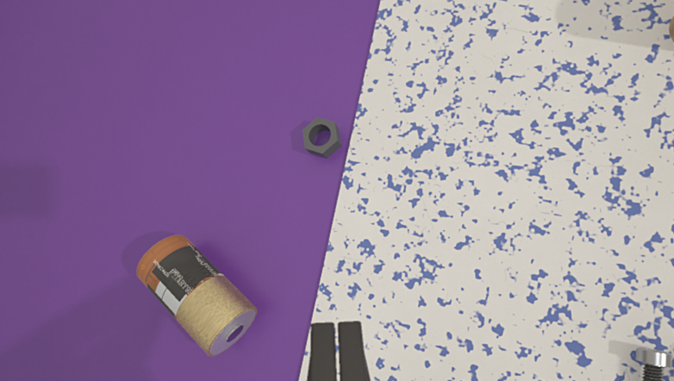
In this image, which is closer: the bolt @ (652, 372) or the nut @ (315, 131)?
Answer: bolt
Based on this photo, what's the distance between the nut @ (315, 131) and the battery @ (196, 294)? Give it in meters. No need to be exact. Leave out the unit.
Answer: 0.11
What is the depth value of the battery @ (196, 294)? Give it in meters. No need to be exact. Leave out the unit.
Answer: 0.22
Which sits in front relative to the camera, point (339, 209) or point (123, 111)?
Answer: point (339, 209)
